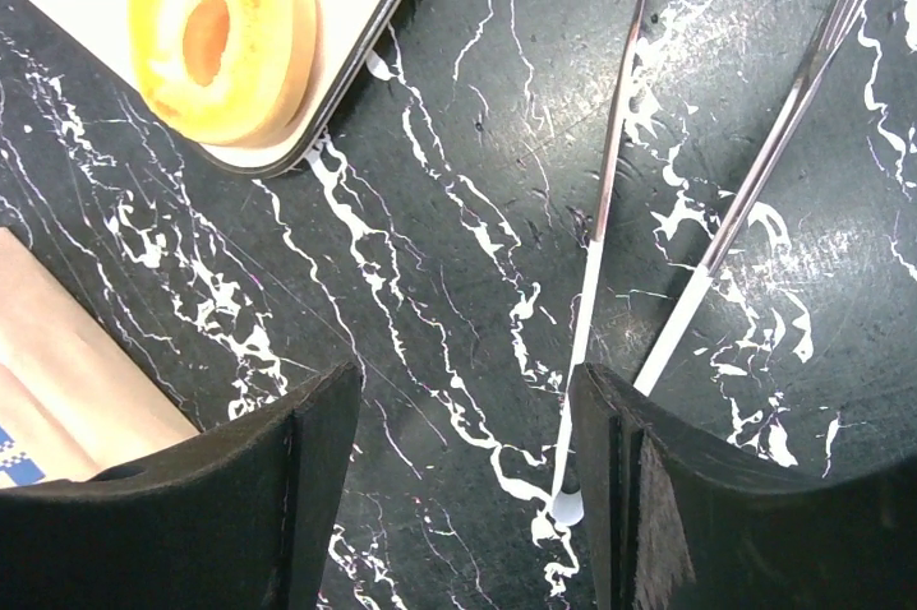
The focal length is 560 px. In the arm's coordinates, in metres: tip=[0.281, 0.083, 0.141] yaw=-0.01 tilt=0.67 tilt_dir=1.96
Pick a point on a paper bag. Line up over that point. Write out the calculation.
Paper bag: at (63, 412)
Where the gripper would land: (550, 276)
Error right in the picture ~ -0.261 m
Error up in the picture ~ -0.082 m
Picture right, in the arm's axes = (cos(yaw), sin(yaw)) = (cos(-0.01), sin(-0.01)) = (1.000, -0.010)
Picture up, in the arm's axes = (-sin(yaw), cos(yaw)) = (0.010, 1.000)
Move = error right * picture right + error up * picture up = -0.261 * (1.000, -0.010) + (-0.082) * (0.010, 1.000) = (-0.262, -0.079) m
New position = tip + move = (0.281, 0.083) + (-0.262, -0.079) = (0.019, 0.004) m
Distance to move = sqrt((-0.262)**2 + (-0.079)**2) = 0.274 m
Lined up before the move (within 0.02 m)? 0.274 >= 0.02, so no
